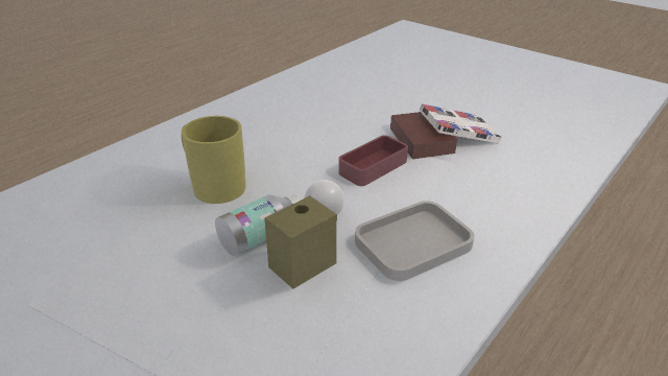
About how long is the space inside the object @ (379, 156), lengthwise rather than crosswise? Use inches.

4.2

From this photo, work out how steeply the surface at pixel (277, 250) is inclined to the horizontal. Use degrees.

90

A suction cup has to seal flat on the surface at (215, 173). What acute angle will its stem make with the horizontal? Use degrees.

1

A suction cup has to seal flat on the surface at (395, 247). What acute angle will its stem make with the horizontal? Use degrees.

90

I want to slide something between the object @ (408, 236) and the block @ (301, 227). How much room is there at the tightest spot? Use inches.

1.6

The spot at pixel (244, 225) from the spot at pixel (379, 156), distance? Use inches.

12.1

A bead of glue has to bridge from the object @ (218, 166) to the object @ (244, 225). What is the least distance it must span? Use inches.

2.7

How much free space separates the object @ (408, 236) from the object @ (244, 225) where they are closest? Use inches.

3.1

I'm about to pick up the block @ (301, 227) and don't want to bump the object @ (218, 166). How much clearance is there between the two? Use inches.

5.9

